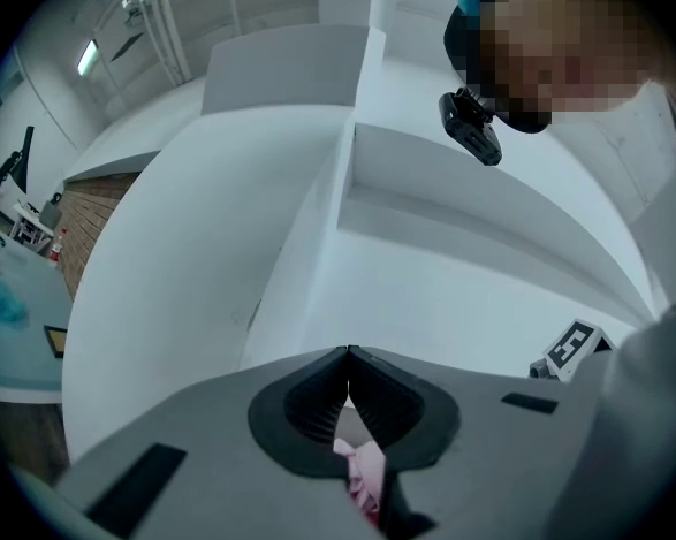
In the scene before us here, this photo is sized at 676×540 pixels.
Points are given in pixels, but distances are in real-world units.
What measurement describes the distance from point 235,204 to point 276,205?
0.175 ft

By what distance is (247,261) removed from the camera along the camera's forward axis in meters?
0.154

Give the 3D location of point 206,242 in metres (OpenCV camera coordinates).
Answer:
(-0.141, -0.029, 0.162)

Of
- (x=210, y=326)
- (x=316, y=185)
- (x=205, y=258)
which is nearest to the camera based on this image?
(x=210, y=326)

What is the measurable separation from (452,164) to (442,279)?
25.6 cm

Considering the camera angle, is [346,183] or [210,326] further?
[346,183]

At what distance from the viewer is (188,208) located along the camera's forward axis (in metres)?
0.179

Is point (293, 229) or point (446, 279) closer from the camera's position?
point (293, 229)

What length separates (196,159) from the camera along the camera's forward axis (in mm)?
219

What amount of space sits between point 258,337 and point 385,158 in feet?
1.343

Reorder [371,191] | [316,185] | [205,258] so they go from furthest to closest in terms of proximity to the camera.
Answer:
[371,191] → [316,185] → [205,258]

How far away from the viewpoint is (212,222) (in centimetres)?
17.1

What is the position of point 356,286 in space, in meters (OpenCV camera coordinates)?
(0.037, 0.032, 0.343)

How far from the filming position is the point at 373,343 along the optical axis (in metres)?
0.305

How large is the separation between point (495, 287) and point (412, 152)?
0.379m

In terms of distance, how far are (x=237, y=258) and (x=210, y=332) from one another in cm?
7.2

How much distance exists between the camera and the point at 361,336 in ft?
1.016

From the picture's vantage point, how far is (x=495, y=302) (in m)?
0.330

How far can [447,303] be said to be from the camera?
13.03 inches

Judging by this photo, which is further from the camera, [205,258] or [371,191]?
[371,191]

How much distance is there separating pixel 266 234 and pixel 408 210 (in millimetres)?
370

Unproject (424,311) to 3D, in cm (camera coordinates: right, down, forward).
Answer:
(17.4, 8.5, 32.6)

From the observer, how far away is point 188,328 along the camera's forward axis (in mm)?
131
